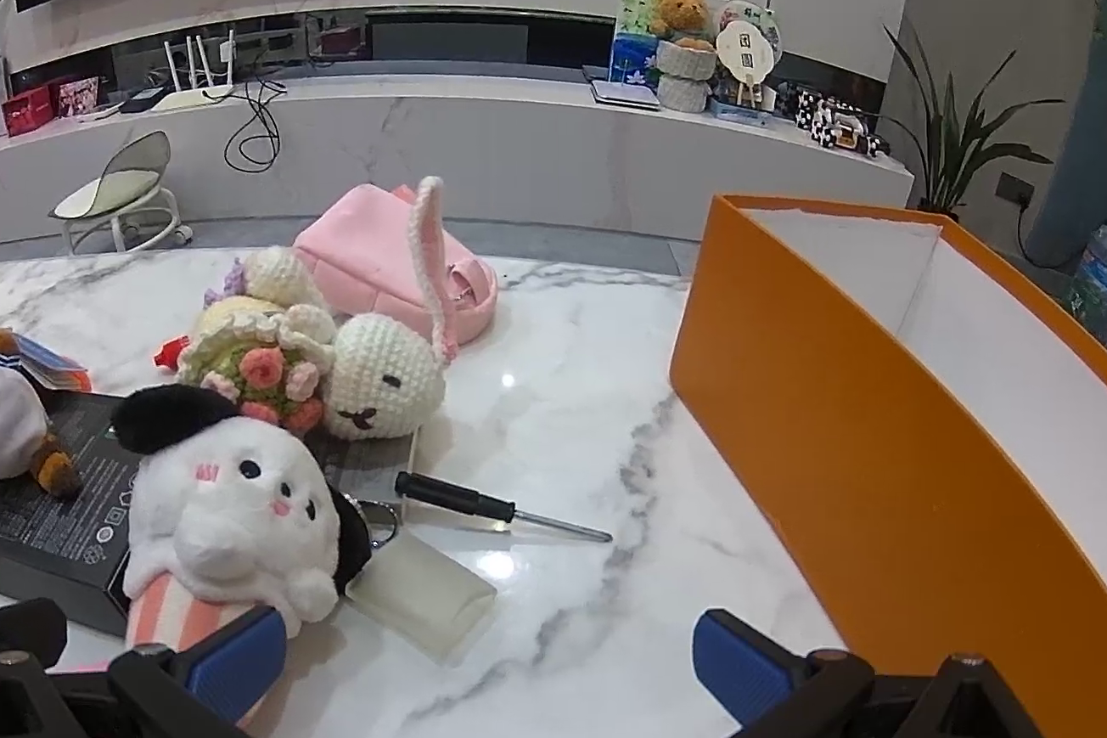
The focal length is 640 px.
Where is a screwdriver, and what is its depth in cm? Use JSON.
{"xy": [496, 507], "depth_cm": 26.7}
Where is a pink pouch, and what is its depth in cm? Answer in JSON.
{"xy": [377, 256], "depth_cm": 34.8}
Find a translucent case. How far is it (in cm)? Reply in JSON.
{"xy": [428, 596], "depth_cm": 23.7}
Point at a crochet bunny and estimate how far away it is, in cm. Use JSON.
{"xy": [377, 375], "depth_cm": 25.0}
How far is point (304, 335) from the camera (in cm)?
23.2
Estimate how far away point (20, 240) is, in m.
1.42
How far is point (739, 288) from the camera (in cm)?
27.5
